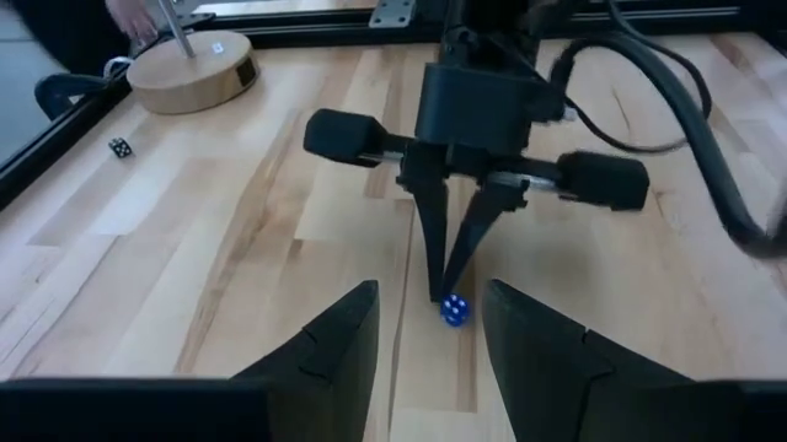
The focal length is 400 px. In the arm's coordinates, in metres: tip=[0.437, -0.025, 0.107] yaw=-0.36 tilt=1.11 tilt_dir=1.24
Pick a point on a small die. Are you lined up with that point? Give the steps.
Small die: pixel (455, 307)
Spot straight below the gripper: (437, 429)
Offset right in the picture ≈ 0.015 m
Offset up in the picture ≈ 0.065 m
Picture right, in the arm's axes = (cos(yaw), sin(yaw)) = (cos(-0.36), sin(-0.36)) = (0.936, -0.352)
Picture up, in the arm's axes = (-sin(yaw), cos(yaw)) = (0.352, 0.936)
Move = offset right × picture right + offset up × picture up = 0.015 × (0.936, -0.352) + 0.065 × (0.352, 0.936) = (0.037, 0.056) m
New position = tip + move = (0.437, -0.025) + (0.037, 0.056) = (0.474, 0.031) m
Length of the move = √(0.037² + 0.056²) = 0.067 m
Lined up (within 0.02 m)? 0.067 ≥ 0.02, so no
